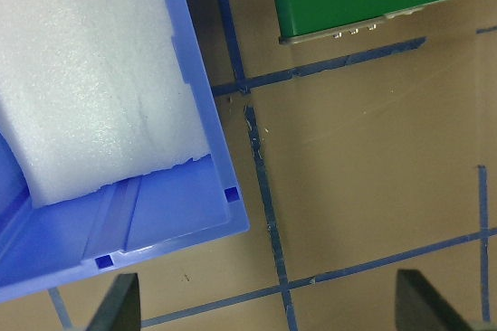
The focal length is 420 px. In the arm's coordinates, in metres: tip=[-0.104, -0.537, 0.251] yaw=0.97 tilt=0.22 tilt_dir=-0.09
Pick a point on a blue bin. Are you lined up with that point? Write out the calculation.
Blue bin: pixel (6, 250)
Where the gripper would land: (230, 166)
Gap right in the image ~ -0.167 m
Gap up in the image ~ -0.078 m
Image right, in the arm's axes = (cos(yaw), sin(yaw)) = (cos(0.97), sin(0.97)) = (0.565, 0.825)
Image up, in the arm's axes = (-sin(yaw), cos(yaw)) = (-0.825, 0.565)
Move = gap right * image right + gap up * image up = -0.167 * (0.565, 0.825) + (-0.078) * (-0.825, 0.565) = (-0.030, -0.182) m
Target = tip + move = (-0.104, -0.537) + (-0.030, -0.182) = (-0.134, -0.719) m
Length of the move = sqrt((-0.030)**2 + (-0.182)**2) = 0.184 m
Lined up (within 0.02 m)? 0.184 >= 0.02, so no
